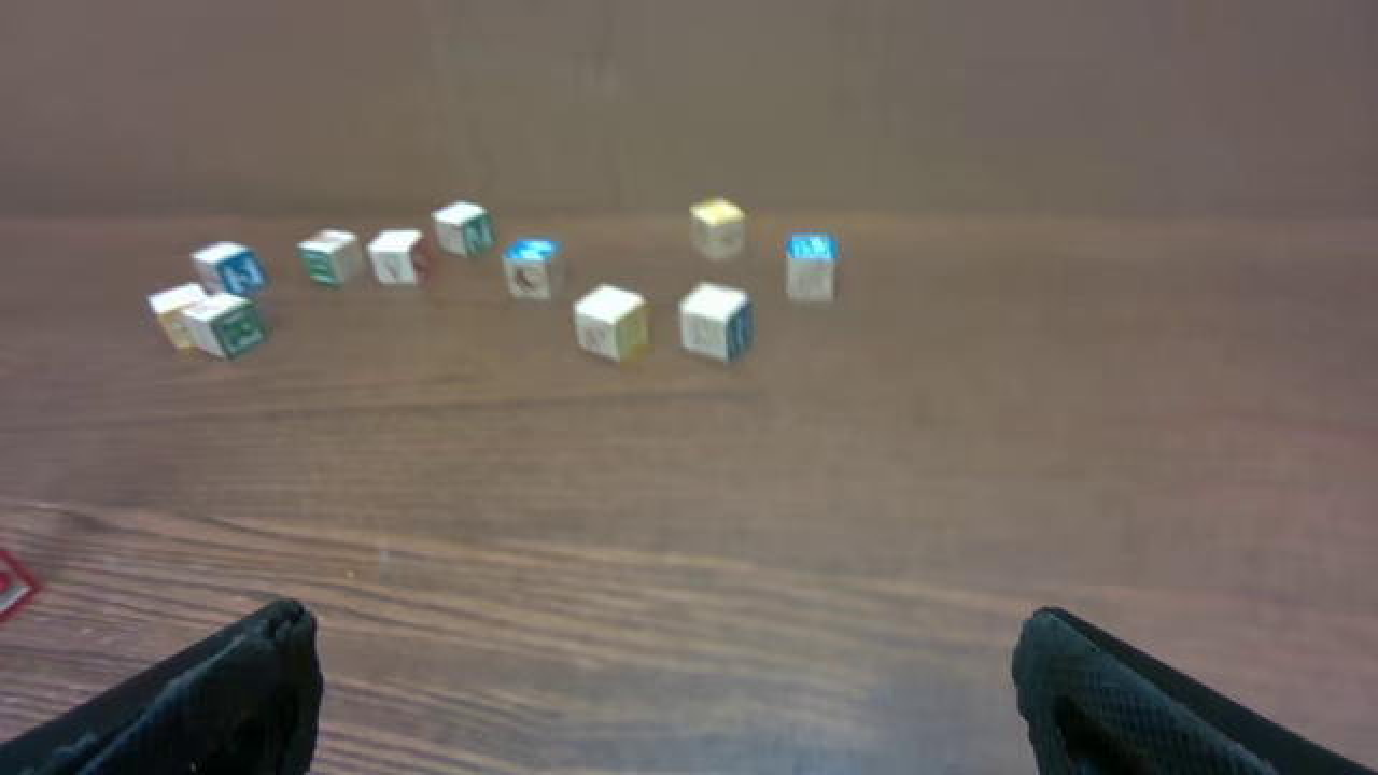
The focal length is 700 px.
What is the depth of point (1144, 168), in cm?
50.7
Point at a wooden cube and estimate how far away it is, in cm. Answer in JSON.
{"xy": [610, 311], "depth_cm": 40.5}
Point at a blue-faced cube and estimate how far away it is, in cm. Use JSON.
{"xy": [715, 326], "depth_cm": 39.9}
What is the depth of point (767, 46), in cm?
50.2
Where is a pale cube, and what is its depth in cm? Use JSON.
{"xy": [715, 216], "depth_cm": 49.5}
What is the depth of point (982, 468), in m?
0.323
